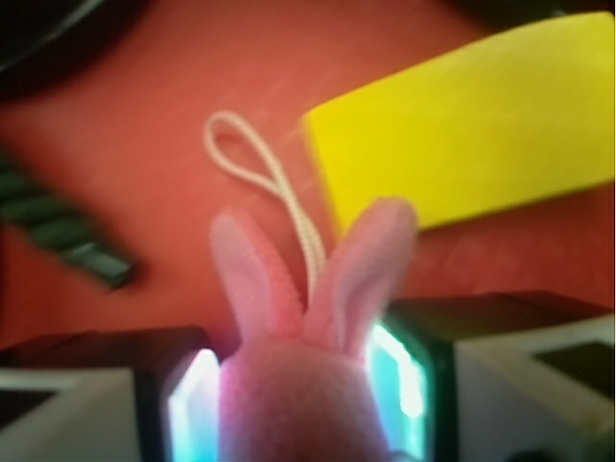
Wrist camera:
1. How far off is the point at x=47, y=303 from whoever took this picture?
6.8 centimetres
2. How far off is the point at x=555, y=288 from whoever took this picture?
7.1 centimetres
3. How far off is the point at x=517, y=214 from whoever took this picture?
7.1 centimetres
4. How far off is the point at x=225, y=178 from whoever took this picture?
7.0 centimetres
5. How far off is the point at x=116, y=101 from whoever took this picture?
7.0 centimetres
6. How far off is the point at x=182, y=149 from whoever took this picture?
7.0 centimetres
